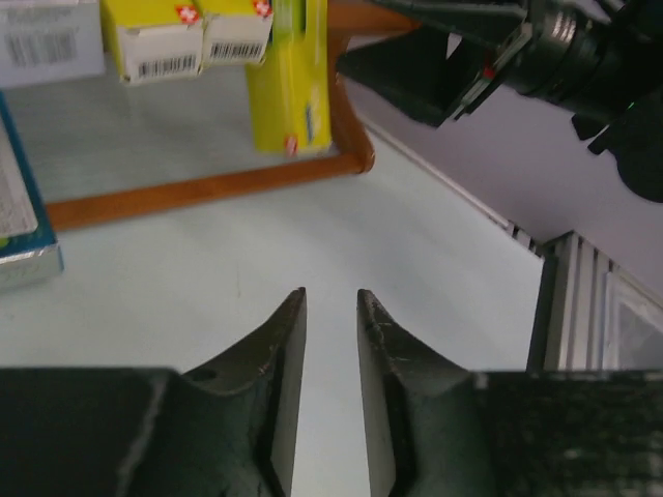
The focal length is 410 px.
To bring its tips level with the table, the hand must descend 7.7 inches.
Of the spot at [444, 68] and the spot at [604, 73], the spot at [604, 73] is higher.
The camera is 12.9 inches above the table.
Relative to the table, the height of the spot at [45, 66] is 6.5 inches.
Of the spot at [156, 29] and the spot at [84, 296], the spot at [156, 29] is higher.
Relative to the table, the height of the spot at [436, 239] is 0.0 inches.
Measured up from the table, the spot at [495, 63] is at 8.3 inches.
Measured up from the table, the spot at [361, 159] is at 0.9 inches.
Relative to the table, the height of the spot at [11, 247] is 2.6 inches.
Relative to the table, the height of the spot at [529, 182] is 0.8 inches.
